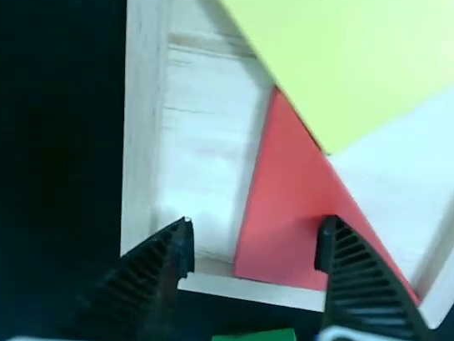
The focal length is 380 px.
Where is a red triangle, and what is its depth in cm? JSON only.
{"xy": [296, 188], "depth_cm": 12.9}
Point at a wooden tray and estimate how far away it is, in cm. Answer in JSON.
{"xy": [199, 87], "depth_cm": 12.0}
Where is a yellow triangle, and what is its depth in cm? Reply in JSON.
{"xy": [358, 47], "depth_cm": 10.4}
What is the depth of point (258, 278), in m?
0.15
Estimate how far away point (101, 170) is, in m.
0.14
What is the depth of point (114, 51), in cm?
11.5
